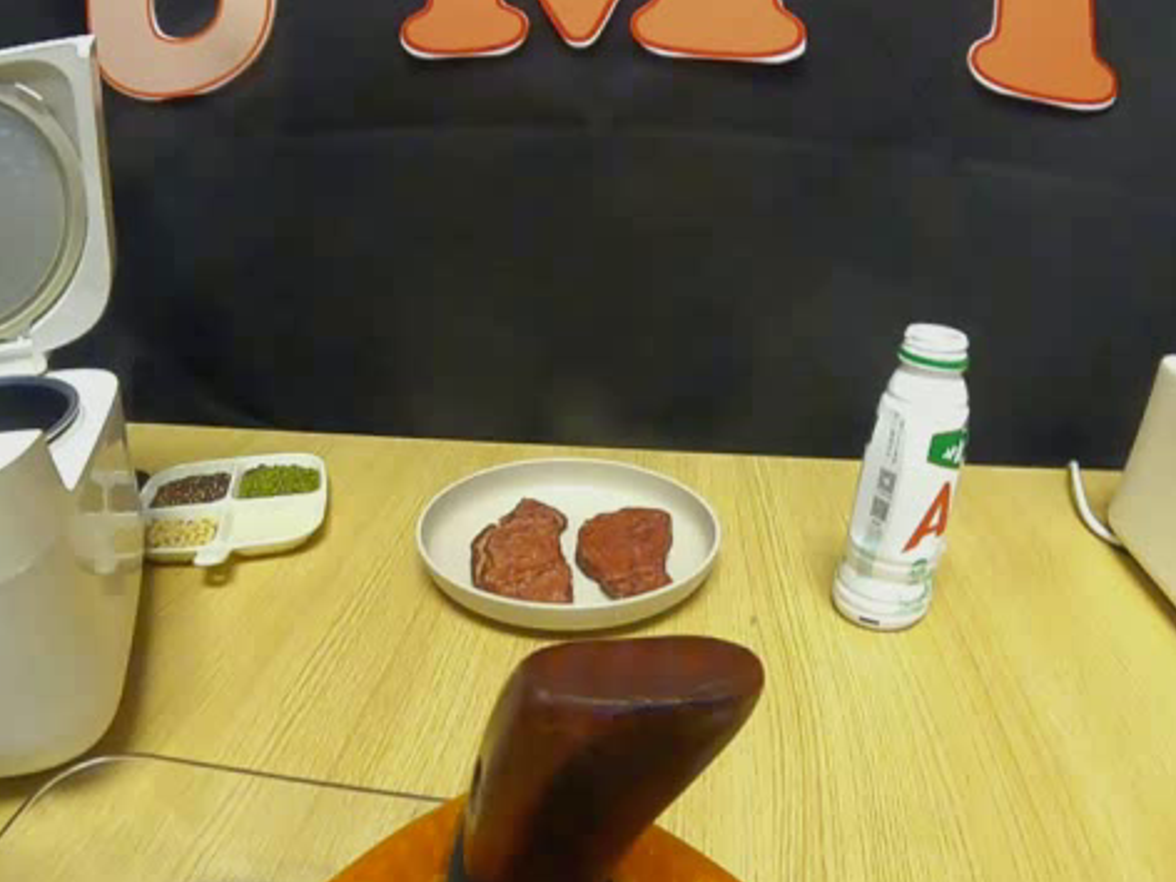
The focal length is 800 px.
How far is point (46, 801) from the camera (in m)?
0.30
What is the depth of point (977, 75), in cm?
54.8
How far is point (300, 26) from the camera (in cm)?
64.2
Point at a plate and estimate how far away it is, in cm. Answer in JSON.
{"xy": [574, 482], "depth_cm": 62.0}
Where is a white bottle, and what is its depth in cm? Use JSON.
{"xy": [918, 444], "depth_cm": 39.7}
